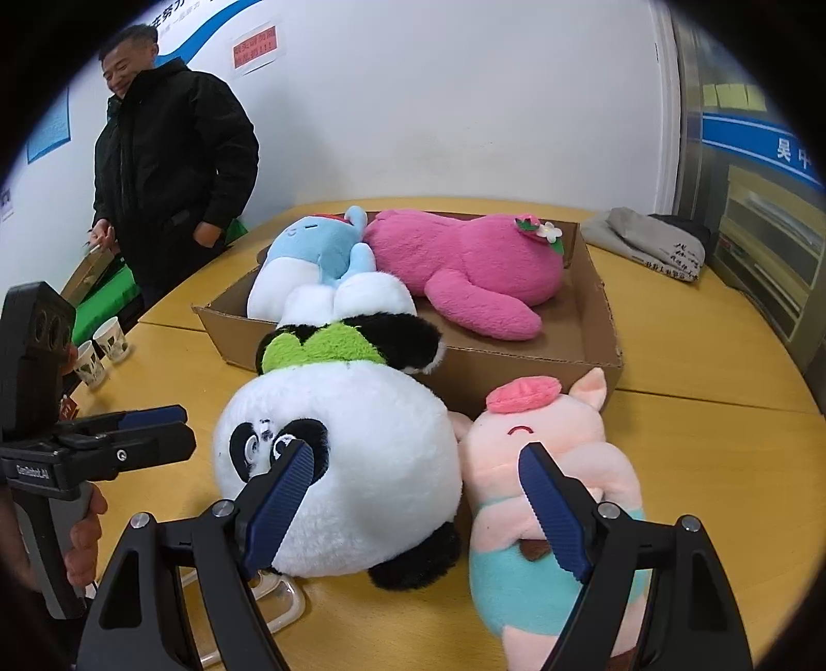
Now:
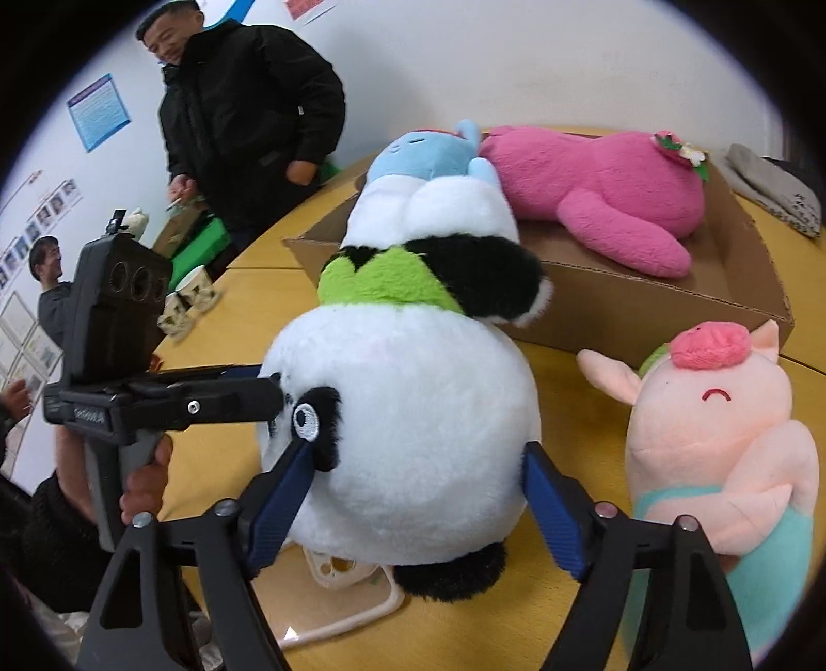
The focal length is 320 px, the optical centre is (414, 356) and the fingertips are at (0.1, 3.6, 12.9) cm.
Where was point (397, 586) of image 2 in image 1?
[299, 597]
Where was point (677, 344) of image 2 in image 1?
[490, 396]
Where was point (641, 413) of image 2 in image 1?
[464, 447]
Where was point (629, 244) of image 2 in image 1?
[483, 316]
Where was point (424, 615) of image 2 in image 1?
[322, 619]
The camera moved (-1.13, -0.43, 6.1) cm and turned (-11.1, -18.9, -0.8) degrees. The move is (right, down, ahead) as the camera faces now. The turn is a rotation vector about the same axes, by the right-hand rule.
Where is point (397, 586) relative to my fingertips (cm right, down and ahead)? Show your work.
Same point in image 1: (299, 597)
Lens distortion: too large to triangulate
Estimated depth ≈ 15.2 cm
Right of the camera ≈ -1.0 cm
Down from the camera ≈ 13.5 cm
From the fingertips = (right, down, depth) - fingertips = (-1.0, 13.5, 15.2) - (0.1, 3.6, 12.9) = (-1.1, 9.9, 2.3) cm
If I closed now, would that point be between the fingertips? no
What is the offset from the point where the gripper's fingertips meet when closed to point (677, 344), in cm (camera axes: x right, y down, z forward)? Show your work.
Same point in image 1: (490, 396)
Lens distortion: too large to triangulate
Estimated depth ≈ 10.9 cm
Right of the camera ≈ 12.1 cm
Down from the camera ≈ -0.6 cm
From the fingertips = (right, down, depth) - fingertips = (12.1, -0.6, 10.9) - (0.1, 3.6, 12.9) = (12.0, -4.2, -2.0) cm
If I closed now, would that point be between the fingertips? no
